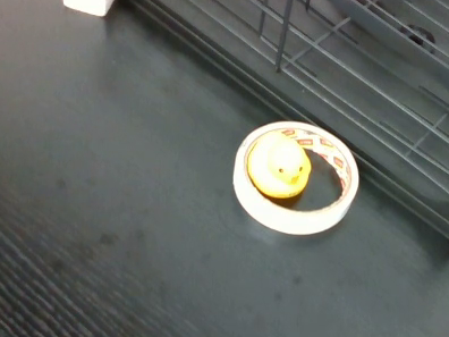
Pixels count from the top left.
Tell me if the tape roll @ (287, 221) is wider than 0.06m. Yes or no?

yes

